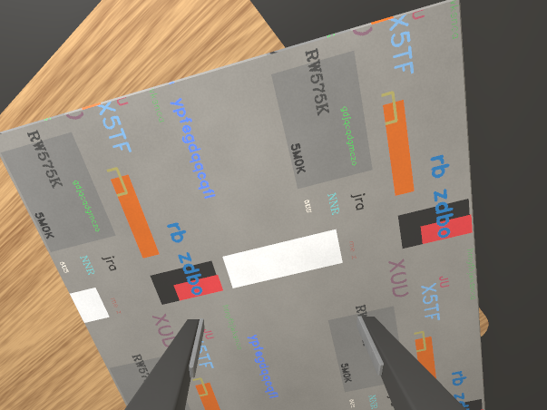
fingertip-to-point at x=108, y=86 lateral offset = 8 centimetres left.
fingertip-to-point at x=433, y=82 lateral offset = 6 centimetres right.
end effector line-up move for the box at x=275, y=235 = 0 centimetres left, 3 centimetres up.
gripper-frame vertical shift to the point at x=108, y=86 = 9 centimetres up.
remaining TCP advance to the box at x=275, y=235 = 2 centimetres.
